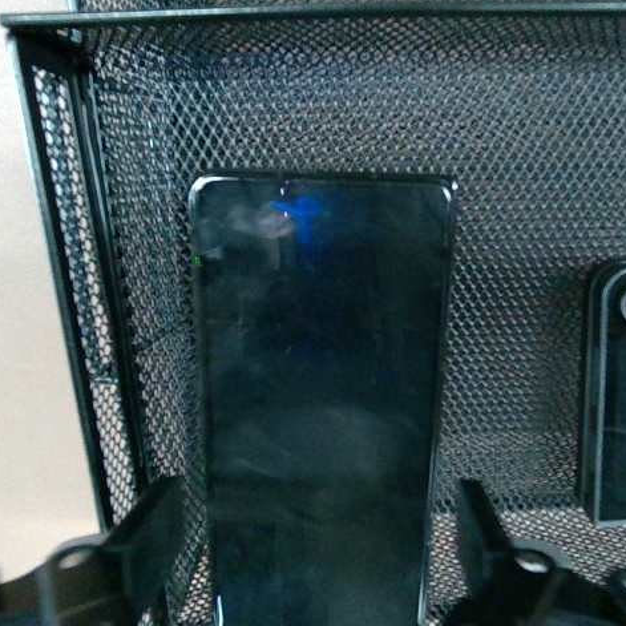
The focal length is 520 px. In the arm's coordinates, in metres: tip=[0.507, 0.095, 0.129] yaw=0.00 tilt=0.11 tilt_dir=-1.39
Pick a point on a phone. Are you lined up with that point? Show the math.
Phone: pixel (323, 270)
Going straight down, the gripper lands at: (324, 494)
Offset right in the picture ~ 0.001 m
Offset up in the picture ~ 0.073 m
Picture right, in the arm's axes = (cos(yaw), sin(yaw)) = (cos(0.00), sin(0.00)) = (1.000, 0.000)
Picture up, in the arm's axes = (-sin(yaw), cos(yaw)) = (0.000, 1.000)
Move = offset right * picture right + offset up * picture up = 0.001 * (1.000, 0.000) + 0.073 * (0.000, 1.000) = (0.001, 0.073) m
New position = tip + move = (0.507, 0.095) + (0.001, 0.073) = (0.508, 0.168) m
Distance to move = sqrt(0.001**2 + 0.073**2) = 0.073 m
Lined up (within 0.02 m)? 0.073 >= 0.02, so no
